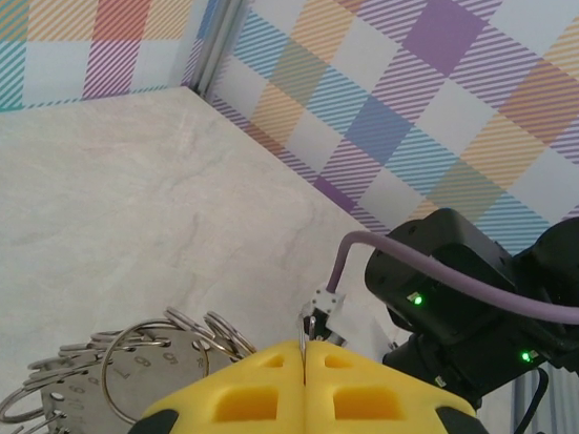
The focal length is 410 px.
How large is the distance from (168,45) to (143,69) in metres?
0.06

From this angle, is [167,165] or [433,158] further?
[433,158]

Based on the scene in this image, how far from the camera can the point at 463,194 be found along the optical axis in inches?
26.05

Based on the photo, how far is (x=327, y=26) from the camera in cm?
67.2

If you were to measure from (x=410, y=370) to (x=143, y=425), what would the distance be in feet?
0.85

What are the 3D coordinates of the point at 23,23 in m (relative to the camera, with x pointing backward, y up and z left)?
(-0.470, 0.221, 0.303)

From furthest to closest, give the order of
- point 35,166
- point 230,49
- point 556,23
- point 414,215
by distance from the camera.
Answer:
point 230,49
point 414,215
point 556,23
point 35,166

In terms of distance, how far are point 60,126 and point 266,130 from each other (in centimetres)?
37.1

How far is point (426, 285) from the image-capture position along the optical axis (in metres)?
0.23

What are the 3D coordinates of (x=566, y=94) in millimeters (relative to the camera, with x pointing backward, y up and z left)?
(-548, 169, -382)

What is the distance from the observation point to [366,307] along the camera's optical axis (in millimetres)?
537

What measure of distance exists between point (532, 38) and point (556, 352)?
0.49 meters

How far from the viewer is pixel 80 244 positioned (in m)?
0.41

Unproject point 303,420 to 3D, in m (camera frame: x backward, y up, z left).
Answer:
(-0.062, -0.030, -0.002)

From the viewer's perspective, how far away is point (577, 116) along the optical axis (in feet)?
1.81

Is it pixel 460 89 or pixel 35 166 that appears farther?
pixel 460 89

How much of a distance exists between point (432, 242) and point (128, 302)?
288mm

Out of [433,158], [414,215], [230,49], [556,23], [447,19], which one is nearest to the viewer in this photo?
[556,23]

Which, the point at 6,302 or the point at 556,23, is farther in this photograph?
the point at 556,23

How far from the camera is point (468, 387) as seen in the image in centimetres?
26.4

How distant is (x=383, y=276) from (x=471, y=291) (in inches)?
2.46

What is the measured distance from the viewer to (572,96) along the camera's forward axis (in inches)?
21.47

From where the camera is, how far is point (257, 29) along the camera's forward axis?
731 millimetres
